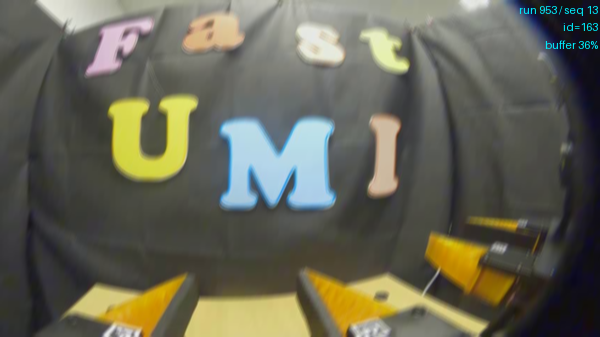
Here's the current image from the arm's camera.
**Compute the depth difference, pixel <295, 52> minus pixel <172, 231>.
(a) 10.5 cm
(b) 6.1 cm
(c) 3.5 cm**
(a) 10.5 cm

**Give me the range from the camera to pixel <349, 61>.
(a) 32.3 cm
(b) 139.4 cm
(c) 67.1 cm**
(c) 67.1 cm

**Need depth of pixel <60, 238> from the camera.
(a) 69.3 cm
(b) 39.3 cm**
(b) 39.3 cm

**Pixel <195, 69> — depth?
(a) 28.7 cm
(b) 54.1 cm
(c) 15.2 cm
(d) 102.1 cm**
(b) 54.1 cm

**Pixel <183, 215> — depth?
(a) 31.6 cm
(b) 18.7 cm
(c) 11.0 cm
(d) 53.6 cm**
(d) 53.6 cm

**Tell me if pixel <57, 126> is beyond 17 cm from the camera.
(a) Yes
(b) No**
(a) Yes

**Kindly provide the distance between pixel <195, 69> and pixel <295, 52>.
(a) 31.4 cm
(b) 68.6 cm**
(a) 31.4 cm

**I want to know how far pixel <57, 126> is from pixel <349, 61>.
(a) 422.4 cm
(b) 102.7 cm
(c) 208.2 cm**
(b) 102.7 cm

